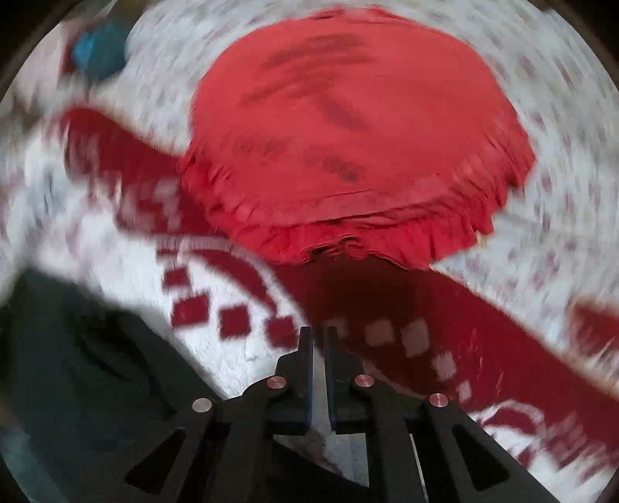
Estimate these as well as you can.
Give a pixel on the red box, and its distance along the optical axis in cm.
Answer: This image doesn't seem to have a red box in it.
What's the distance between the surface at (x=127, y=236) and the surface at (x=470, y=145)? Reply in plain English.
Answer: Roughly 31.1 cm in a straight line.
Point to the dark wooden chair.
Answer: There isn't a dark wooden chair in this view.
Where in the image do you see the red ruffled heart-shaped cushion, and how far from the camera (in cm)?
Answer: (x=348, y=127), 15.6 cm
